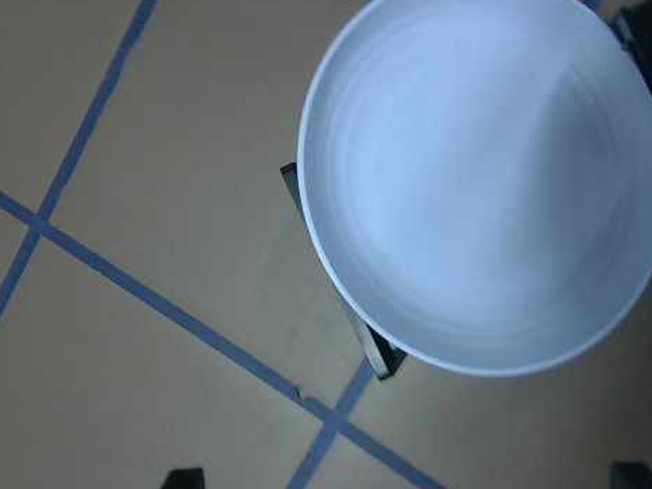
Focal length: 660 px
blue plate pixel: column 482, row 171
